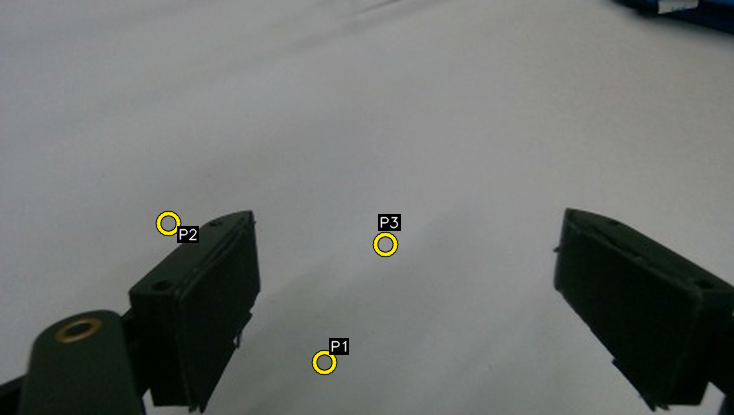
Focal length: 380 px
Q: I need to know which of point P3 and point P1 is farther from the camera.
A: The farther one is point P3.
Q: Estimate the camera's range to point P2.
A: It's 14 cm away.
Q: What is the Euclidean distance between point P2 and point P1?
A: 8 cm or so.
